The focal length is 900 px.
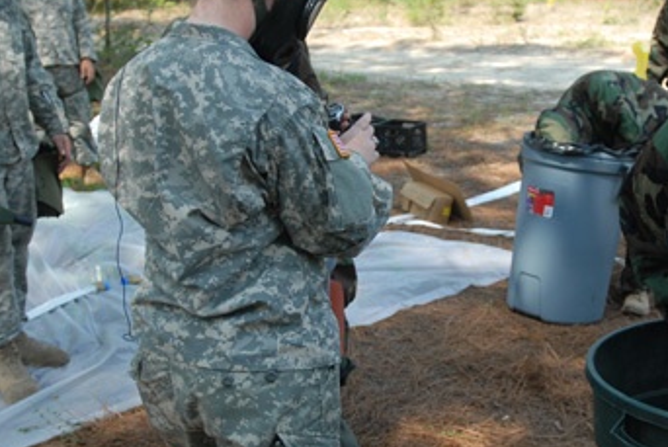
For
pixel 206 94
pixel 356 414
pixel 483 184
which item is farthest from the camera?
pixel 483 184

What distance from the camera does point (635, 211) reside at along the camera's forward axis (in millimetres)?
2455

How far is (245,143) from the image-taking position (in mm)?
1686

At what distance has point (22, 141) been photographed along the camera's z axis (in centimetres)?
390

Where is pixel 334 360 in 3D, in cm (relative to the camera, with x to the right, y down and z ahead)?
(0, 29, 191)

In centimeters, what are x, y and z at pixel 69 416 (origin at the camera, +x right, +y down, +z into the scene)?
(-109, 80, 378)

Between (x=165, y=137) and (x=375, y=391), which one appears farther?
(x=375, y=391)

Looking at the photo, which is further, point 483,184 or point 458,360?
point 483,184

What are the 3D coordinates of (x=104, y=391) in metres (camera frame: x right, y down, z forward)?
(-0.99, 0.73, 3.96)

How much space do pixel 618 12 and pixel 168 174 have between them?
21.3 metres

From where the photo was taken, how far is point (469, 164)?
8173 mm

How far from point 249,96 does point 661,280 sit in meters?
1.14

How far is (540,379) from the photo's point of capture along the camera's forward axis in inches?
156

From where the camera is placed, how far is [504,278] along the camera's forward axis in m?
5.38

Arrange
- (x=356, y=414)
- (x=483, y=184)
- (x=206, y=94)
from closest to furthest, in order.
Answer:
(x=206, y=94), (x=356, y=414), (x=483, y=184)

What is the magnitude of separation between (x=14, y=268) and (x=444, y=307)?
2190 millimetres

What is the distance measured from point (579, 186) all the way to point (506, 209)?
7.57ft

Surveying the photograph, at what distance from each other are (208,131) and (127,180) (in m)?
0.26

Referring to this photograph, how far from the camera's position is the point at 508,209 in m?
6.77

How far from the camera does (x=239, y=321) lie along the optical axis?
1.80m

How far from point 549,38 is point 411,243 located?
46.8 ft

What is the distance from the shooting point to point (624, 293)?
16.1ft
